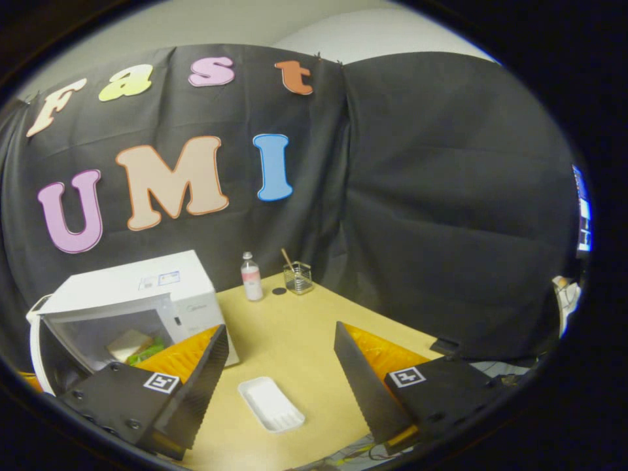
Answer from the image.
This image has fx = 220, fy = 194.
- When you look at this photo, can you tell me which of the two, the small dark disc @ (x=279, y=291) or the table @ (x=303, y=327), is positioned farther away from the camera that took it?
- the small dark disc
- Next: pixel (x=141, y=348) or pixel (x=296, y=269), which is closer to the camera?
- pixel (x=141, y=348)
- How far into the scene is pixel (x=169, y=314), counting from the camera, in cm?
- 29.1 centimeters
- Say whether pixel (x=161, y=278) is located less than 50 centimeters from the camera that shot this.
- yes
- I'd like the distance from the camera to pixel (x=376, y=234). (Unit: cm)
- 97.1 centimeters
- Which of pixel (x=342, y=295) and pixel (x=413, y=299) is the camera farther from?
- pixel (x=342, y=295)
